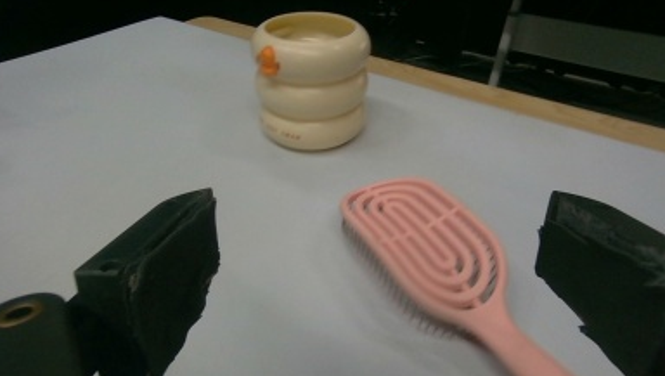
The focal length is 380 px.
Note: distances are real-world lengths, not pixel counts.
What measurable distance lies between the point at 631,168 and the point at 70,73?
2.046ft

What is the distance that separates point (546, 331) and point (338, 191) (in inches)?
6.67

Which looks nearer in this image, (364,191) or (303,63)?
(364,191)

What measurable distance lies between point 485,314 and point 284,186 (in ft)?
0.59

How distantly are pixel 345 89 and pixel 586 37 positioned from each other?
1.53 meters

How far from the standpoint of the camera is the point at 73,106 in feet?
1.34

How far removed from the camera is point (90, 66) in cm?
48.9

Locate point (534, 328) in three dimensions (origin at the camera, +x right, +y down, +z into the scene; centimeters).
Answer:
(11.7, 8.1, 21.4)

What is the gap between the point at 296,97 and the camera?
1.008 feet

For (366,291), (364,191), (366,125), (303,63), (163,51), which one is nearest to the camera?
(366,291)

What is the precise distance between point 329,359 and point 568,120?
39.5 centimetres

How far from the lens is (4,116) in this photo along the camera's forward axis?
1.288 feet

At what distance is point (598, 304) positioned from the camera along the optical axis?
73 mm

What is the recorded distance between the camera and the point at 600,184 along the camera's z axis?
310mm

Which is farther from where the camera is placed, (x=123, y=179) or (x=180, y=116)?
(x=180, y=116)

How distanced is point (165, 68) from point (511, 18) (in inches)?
56.72

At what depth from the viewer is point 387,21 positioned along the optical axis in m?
1.84

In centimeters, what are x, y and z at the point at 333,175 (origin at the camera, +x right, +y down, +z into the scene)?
(0.1, -1.0, 32.0)

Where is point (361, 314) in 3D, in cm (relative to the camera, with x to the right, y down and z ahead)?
(1.7, 7.5, 22.2)

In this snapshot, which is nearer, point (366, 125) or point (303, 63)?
point (303, 63)

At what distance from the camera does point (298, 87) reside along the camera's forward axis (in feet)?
1.00

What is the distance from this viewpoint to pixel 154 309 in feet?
0.21

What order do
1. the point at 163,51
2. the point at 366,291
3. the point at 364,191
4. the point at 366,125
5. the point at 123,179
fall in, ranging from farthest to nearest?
the point at 163,51, the point at 366,125, the point at 123,179, the point at 364,191, the point at 366,291
